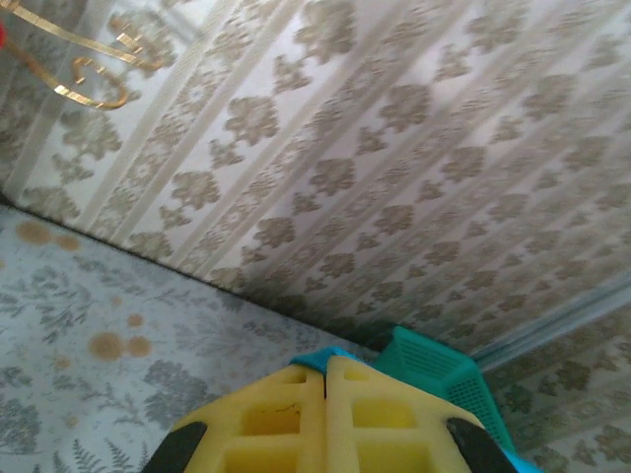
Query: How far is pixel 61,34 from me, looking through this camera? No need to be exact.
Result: Approximately 38 cm
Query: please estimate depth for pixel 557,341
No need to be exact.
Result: Approximately 90 cm
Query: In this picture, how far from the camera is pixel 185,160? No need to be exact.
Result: Approximately 50 cm
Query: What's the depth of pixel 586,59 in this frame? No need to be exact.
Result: Approximately 47 cm
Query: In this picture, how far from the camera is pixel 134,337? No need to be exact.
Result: Approximately 51 cm
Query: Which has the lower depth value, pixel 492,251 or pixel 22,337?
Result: Pixel 22,337
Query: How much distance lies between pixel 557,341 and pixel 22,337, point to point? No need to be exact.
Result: Approximately 102 cm
